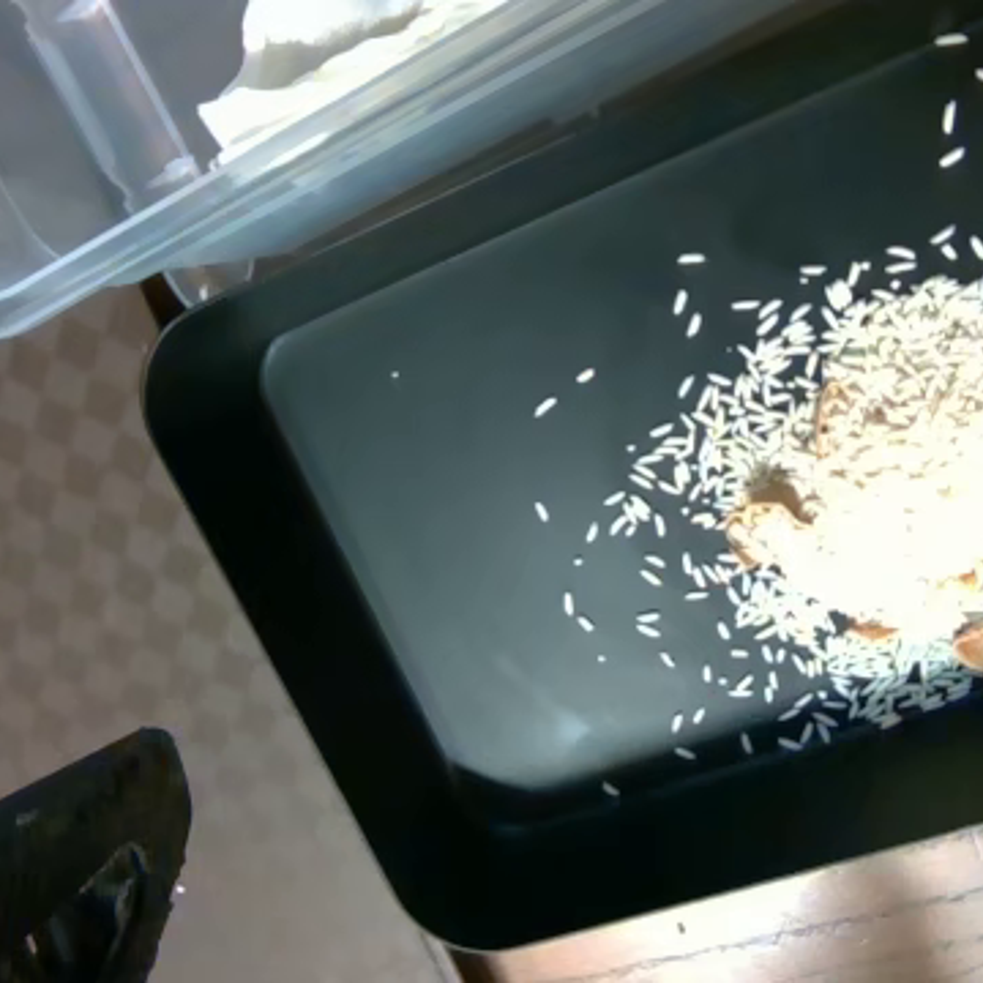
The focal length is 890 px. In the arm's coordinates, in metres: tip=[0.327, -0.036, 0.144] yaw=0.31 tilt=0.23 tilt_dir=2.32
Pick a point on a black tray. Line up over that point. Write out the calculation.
Black tray: pixel (361, 451)
Where the gripper would land: (669, 492)
Offset right in the image ≈ -0.088 m
Offset up in the image ≈ 0.008 m
Image right, in the arm's axes = (cos(yaw), sin(yaw)) = (cos(0.31), sin(0.31)) = (0.952, 0.305)
Image up, in the arm's axes = (-sin(yaw), cos(yaw)) = (-0.305, 0.952)
Move = offset right · image right + offset up · image up = -0.088 · (0.952, 0.305) + 0.008 · (-0.305, 0.952) = (-0.086, -0.019) m
Target = tip + move = (0.327, -0.036) + (-0.086, -0.019) = (0.241, -0.055) m
Distance to move = √((-0.086)² + (-0.019)²) = 0.088 m
Lined up to begin with (within 0.02 m)? 0.088 ≥ 0.02, so no
